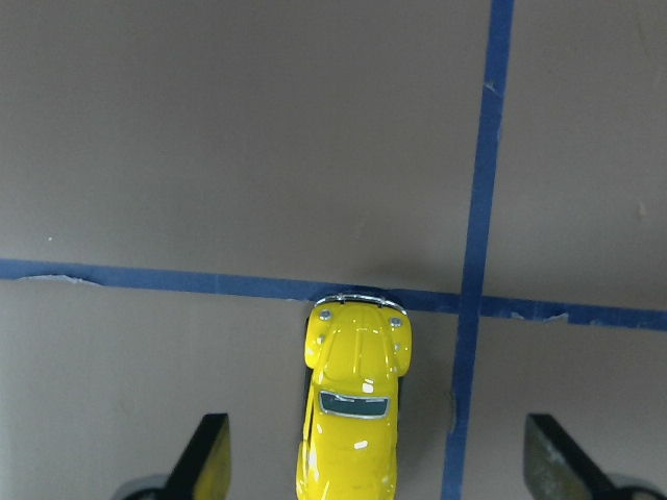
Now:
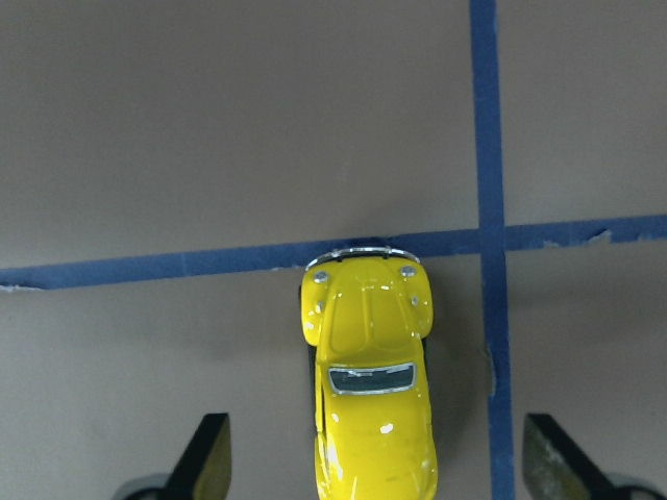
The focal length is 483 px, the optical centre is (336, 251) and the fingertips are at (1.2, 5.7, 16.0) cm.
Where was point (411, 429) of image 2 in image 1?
[378, 450]
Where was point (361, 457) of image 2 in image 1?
[334, 466]
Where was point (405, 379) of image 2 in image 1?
[380, 409]
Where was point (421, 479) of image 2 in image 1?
[380, 491]
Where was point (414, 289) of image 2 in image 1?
[398, 336]
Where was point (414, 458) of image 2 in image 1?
[376, 474]
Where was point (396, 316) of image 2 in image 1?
[380, 356]
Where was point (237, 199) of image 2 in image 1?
[268, 239]
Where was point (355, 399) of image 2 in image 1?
[337, 418]
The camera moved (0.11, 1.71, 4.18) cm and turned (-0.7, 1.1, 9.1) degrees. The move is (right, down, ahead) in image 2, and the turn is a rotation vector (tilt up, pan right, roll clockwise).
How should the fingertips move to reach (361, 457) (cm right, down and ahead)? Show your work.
Same point in image 1: (334, 466)
Lens distortion: small
With the camera's turn undone = (334, 466) rotated by (0.7, -1.1, -9.1) degrees = (358, 457)
Disparity in x = 358 − 361 = -3 px, too small to triangulate
Estimated depth ≈ 16.3 cm
Right of the camera = (x − centre x) × depth ÷ focal length = (361 − 336) × 16.3 ÷ 483 = 0.8 cm
Down from the camera = (y − centre y) × depth ÷ focal length = (457 − 251) × 16.3 ÷ 483 = 7.0 cm
Offset = (right, down, depth) − fingertips = (0.8, 7.0, 16.3) − (1.2, 5.7, 16.0) = (-0.4, 1.3, 0.3) cm
Would closing now pinch that exact spot? maybe
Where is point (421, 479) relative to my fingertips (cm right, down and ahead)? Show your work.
Same point in image 1: (380, 491)
Lens distortion: small
With the camera's turn undone = (380, 491) rotated by (0.7, -1.1, -9.1) degrees = (407, 474)
Disparity in x = 407 − 421 = -14 px
Pixels from centre = 407 − 336 = 71 px
Depth = (focal length × move right − pixels from centre × move ahead) ÷ disparity = (483 × 0.11 − 71 × 4.18) ÷ (-14) = (53.13 − 296.78) ÷ (-14) = -243.65 ÷ (-14) = 17.4 cm
Right of the camera = (x − centre x) × depth ÷ focal length = (421 − 336) × 17.4 ÷ 483 = 3.1 cm
Down from the camera = (y − centre y) × depth ÷ focal length = (479 − 251) × 17.4 ÷ 483 = 8.2 cm
Offset = (right, down, depth) − fingertips = (3.1, 8.2, 17.4) − (1.2, 5.7, 16.0) = (1.9, 2.5, 1.4) cm
Would closing now pinch that exact spot? no
